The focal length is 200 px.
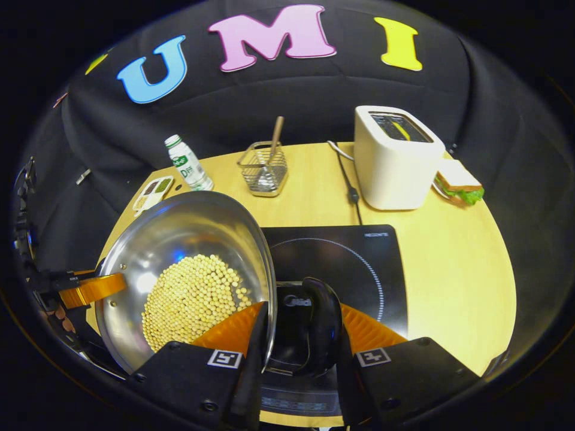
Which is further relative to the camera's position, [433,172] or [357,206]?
[357,206]

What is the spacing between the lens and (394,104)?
508 millimetres

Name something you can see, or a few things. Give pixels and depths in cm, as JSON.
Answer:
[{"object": "induction cooktop", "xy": [355, 263], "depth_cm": 24.7}, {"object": "pot", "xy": [181, 263], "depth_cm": 24.0}]

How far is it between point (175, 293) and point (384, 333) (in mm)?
251

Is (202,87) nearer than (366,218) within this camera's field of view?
No

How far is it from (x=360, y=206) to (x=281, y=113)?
49.2 centimetres

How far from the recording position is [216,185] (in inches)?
21.04

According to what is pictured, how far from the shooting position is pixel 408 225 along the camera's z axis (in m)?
0.313

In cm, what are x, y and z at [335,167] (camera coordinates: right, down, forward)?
(12.3, -14.4, 47.9)

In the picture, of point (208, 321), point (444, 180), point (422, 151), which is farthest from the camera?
point (444, 180)

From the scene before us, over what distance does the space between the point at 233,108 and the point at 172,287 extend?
0.670m

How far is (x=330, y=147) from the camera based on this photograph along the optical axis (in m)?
0.550

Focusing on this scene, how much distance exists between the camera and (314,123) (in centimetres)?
63.0

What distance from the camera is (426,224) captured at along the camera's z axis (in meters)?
0.303

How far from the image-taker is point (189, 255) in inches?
9.53

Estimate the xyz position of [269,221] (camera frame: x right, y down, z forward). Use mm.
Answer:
(-37, 15, 398)

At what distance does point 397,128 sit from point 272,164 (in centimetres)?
27.9

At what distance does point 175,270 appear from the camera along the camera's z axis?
9.22 inches
